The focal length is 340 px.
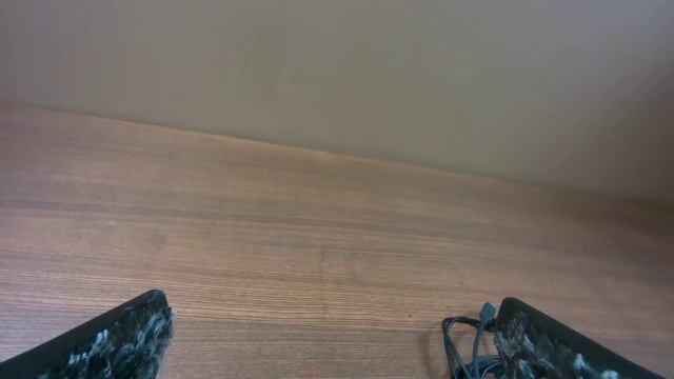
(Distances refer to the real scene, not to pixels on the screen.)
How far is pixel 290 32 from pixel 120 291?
1.403 ft

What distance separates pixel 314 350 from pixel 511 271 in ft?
0.955

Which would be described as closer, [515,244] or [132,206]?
[132,206]

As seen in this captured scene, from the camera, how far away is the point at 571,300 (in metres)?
0.412

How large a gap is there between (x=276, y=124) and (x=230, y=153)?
107mm

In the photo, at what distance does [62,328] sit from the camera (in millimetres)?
246

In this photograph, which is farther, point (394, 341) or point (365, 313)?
point (365, 313)

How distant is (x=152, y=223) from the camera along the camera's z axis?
36.2cm

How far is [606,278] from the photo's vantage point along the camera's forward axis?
0.475m

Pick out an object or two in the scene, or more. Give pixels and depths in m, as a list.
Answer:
- coil (469, 342): 0.322 m

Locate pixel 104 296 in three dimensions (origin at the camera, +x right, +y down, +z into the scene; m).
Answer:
(-0.190, 0.086, 0.276)

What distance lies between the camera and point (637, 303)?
43.9 centimetres

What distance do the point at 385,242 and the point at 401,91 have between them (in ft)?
0.987

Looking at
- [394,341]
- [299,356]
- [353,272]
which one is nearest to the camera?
[299,356]

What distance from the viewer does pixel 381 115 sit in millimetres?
621

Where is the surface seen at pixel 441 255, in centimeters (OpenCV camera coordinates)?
(13.1, 8.2, 43.2)

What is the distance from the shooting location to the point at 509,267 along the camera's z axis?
0.443 metres

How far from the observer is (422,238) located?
45.6cm
